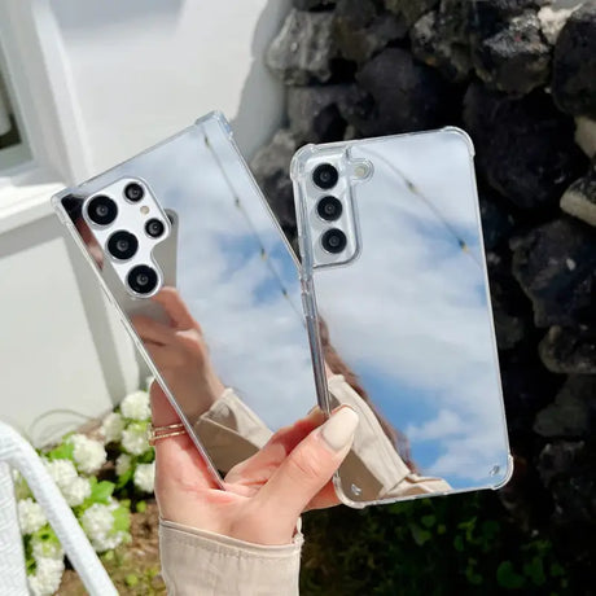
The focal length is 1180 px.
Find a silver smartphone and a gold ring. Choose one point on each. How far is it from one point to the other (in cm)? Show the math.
Silver smartphone: pixel (403, 312), depth ~ 51.7 cm
Gold ring: pixel (165, 432), depth ~ 53.2 cm
Offset in the image plane ~ 11.9 cm
Depth offset = 53.2 - 51.7 = 1.5 cm
Straight-line distance = sqrt(offset in the image plane**2 + depth offset**2) = sqrt(11.9**2 + 1.5**2) = 12.0 cm
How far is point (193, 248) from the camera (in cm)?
52.4
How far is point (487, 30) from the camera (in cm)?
64.7
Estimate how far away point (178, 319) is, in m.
0.52
